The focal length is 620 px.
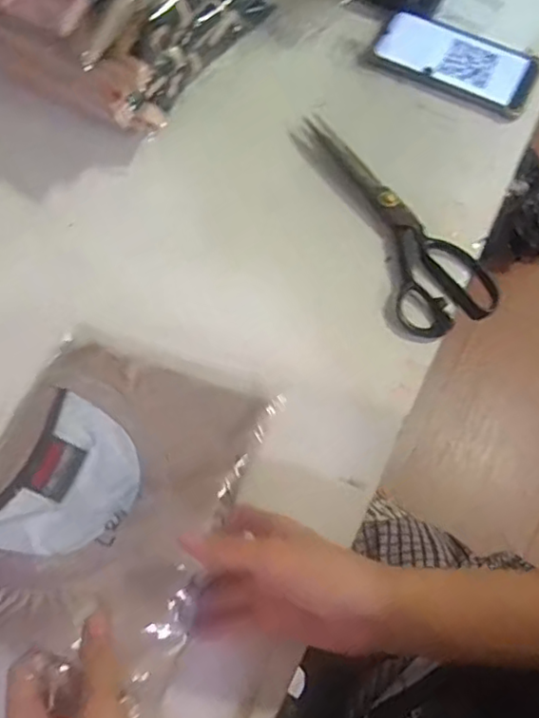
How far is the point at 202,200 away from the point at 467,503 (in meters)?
1.017

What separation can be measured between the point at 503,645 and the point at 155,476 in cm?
24.7

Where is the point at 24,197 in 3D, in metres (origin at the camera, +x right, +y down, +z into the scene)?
(-0.226, -0.150, 0.560)

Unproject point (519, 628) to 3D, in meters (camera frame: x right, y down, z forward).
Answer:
(0.146, 0.157, 0.369)

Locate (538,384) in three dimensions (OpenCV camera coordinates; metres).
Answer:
(0.616, 0.056, 1.418)

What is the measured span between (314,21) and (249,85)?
0.099 m

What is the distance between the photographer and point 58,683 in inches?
14.52

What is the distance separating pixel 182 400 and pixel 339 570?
0.181m

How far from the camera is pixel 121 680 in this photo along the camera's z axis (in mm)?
372

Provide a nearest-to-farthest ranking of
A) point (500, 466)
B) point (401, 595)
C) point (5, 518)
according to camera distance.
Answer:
point (401, 595) → point (5, 518) → point (500, 466)

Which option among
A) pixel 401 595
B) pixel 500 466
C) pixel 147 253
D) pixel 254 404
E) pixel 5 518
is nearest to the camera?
pixel 401 595

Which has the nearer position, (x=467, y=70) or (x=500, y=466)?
(x=467, y=70)

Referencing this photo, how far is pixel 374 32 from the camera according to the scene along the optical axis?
0.618 meters

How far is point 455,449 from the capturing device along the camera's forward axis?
136.9cm

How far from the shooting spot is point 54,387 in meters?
0.478

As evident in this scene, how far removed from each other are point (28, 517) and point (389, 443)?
27.0 cm

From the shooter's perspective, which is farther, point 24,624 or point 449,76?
point 449,76

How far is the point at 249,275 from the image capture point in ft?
1.795

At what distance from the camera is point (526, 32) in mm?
630

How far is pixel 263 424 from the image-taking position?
483 mm

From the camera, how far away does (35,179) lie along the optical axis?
0.567 m

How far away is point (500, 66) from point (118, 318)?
446 mm

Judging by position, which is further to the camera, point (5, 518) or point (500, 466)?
point (500, 466)
